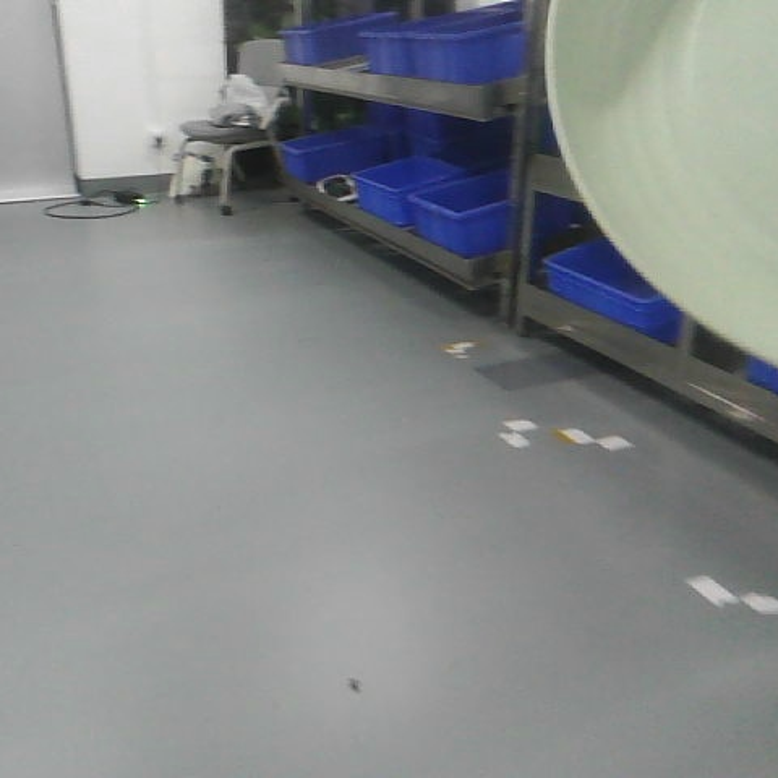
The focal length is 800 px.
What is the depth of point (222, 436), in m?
2.017
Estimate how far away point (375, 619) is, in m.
1.398
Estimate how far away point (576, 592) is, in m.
1.435
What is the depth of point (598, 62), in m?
0.250
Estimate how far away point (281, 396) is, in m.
2.216
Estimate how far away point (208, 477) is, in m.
1.845
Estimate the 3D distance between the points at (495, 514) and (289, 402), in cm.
71.4
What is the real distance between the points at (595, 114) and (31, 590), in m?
1.459
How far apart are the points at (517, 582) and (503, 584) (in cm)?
3.2
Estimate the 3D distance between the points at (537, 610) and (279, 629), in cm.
46.1
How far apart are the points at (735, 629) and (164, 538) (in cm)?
105.3
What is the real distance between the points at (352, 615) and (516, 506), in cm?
52.0
